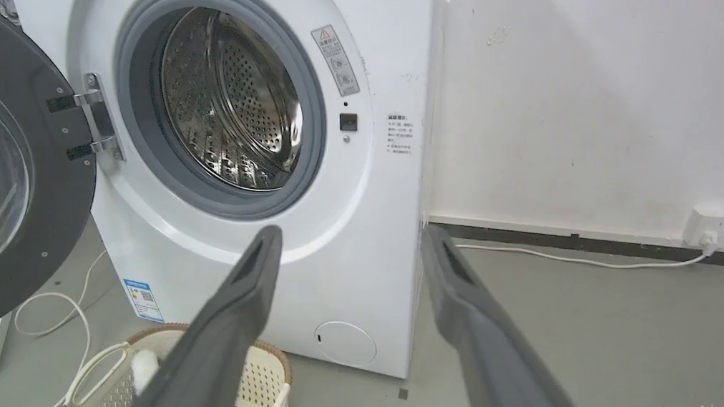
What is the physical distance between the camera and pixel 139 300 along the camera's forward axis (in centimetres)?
71.6

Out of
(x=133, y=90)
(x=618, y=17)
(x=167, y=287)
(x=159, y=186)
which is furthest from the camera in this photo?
(x=618, y=17)

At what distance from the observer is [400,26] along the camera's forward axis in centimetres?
37.1

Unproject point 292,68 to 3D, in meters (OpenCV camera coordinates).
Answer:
(-0.086, -0.166, 0.430)

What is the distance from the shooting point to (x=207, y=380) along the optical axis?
64 mm

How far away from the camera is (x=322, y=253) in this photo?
0.530 m

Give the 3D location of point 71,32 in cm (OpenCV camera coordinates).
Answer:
(-41.7, -24.7, 47.6)

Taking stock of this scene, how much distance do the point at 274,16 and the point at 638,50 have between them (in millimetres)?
786

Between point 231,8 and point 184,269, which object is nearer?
point 231,8

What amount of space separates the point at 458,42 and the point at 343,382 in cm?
78.3

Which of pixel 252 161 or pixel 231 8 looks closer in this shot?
pixel 231 8

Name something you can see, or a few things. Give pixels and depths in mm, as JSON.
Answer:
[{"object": "wall socket", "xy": [708, 227], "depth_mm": 860}, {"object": "machine", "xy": [344, 248], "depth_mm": 516}]

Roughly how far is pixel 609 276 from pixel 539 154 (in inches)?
14.12

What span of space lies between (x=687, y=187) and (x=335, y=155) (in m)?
0.913

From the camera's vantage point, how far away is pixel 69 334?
74.7cm

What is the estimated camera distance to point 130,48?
48.1 centimetres

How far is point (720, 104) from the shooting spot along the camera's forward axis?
77.5cm

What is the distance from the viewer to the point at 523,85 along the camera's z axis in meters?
0.854
